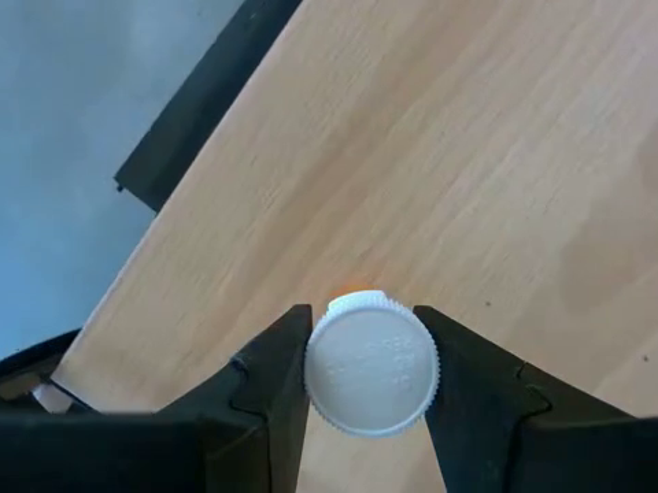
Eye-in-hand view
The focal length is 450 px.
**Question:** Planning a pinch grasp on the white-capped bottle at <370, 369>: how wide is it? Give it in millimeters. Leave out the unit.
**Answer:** 26

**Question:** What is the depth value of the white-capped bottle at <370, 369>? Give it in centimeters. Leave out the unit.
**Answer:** 8.2

